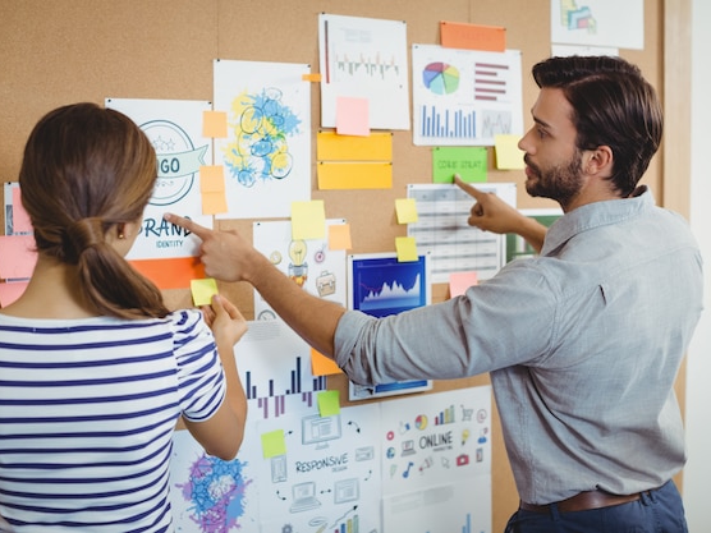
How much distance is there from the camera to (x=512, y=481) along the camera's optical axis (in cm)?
190

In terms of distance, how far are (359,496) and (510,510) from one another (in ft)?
1.62

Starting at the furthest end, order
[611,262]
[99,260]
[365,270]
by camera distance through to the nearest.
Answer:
[365,270]
[611,262]
[99,260]

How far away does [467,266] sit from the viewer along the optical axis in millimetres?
1787

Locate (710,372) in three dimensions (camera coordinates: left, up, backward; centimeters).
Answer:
(-124, -37, -229)

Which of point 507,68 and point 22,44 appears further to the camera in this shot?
point 507,68

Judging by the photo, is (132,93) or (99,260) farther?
(132,93)

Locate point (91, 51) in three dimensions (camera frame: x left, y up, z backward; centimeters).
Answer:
(54, 44, -136)

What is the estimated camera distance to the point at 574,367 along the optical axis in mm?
1180

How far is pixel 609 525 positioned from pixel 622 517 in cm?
3

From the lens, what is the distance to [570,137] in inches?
52.1

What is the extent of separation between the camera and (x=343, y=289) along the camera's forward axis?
164cm

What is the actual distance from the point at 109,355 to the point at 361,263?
838mm

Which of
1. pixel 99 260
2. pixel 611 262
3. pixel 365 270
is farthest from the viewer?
pixel 365 270

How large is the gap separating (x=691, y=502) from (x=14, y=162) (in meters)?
2.32

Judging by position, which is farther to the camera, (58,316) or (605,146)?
(605,146)

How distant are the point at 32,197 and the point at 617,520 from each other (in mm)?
1134

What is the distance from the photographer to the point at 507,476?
1888 millimetres

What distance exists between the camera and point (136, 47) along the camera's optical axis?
1387 millimetres

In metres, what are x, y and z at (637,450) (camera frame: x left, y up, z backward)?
(-0.54, -0.35, -1.26)

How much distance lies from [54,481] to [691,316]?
1.13 metres

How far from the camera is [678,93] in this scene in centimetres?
202

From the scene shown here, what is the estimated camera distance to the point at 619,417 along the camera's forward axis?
1.21 m
